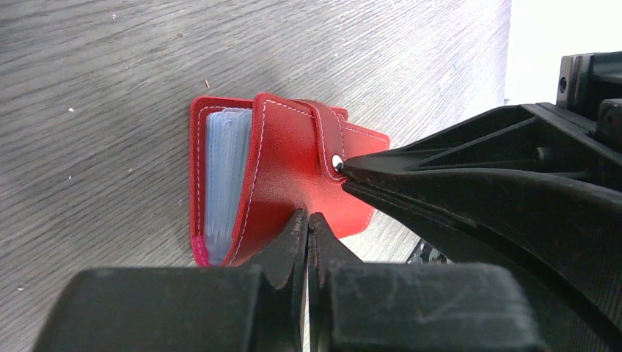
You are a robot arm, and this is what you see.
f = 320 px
Approach-axis distance from fingertips to the red card holder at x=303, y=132, please. Answer in cm. Round it.

2 cm.

